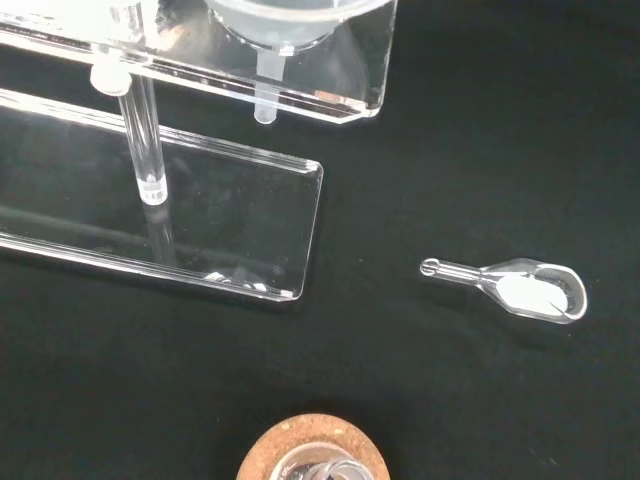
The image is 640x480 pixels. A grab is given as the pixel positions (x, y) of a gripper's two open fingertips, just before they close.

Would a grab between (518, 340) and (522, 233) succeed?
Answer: Yes

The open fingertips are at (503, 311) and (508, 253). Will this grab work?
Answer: Yes

